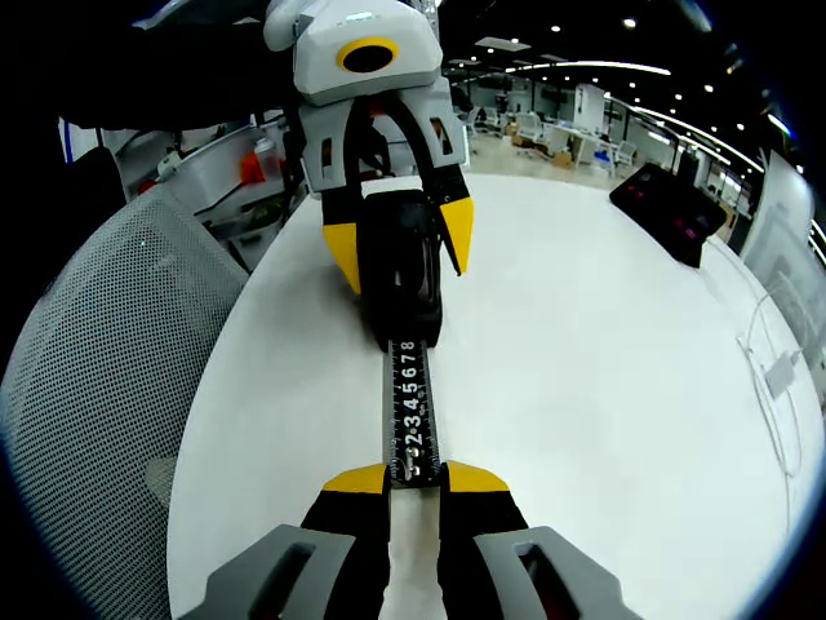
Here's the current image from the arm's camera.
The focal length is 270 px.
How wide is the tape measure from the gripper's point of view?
0.9 inches
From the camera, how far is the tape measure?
4.6 inches
